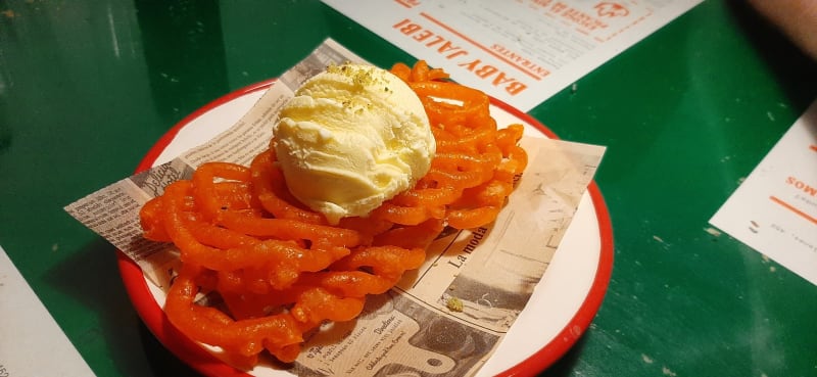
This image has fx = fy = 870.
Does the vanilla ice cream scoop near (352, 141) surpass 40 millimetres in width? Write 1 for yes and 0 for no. 1
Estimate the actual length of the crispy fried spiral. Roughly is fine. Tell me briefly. Maybe 153 millimetres.
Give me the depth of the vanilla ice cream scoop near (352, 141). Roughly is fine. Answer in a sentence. The depth is 331 millimetres.
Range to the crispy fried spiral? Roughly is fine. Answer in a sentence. I'd estimate 324 millimetres.
